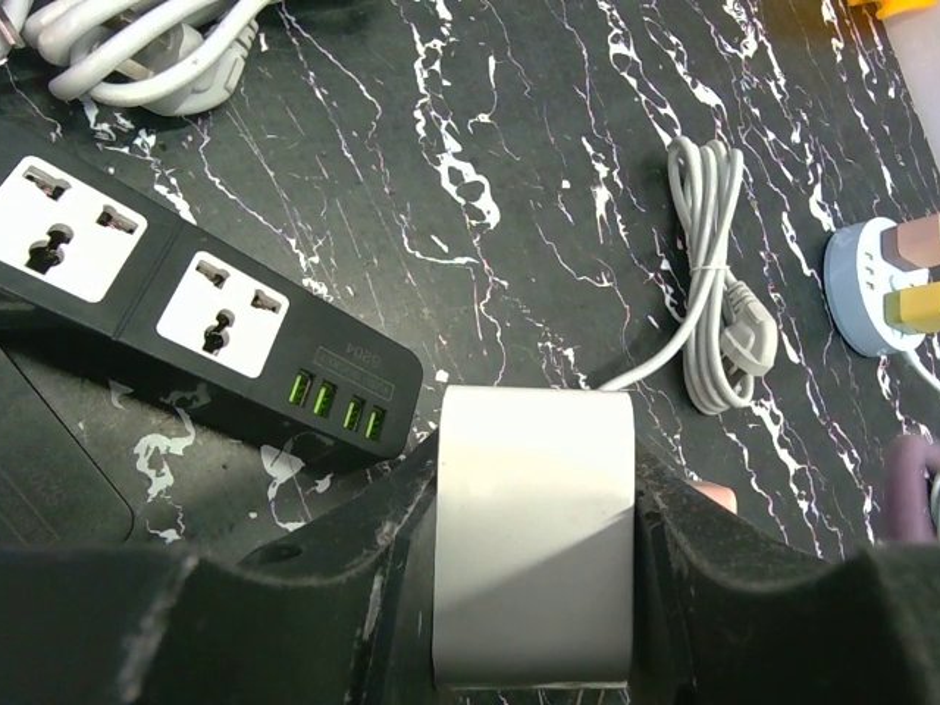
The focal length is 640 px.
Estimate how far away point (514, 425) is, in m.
0.115
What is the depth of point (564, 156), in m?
0.363
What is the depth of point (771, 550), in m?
0.081
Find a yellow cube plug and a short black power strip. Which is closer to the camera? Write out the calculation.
Yellow cube plug: at (926, 309), depth ~ 45.9 cm
Short black power strip: at (78, 268), depth ~ 18.1 cm
Comparison: 18.1 < 45.9
Answer: short black power strip
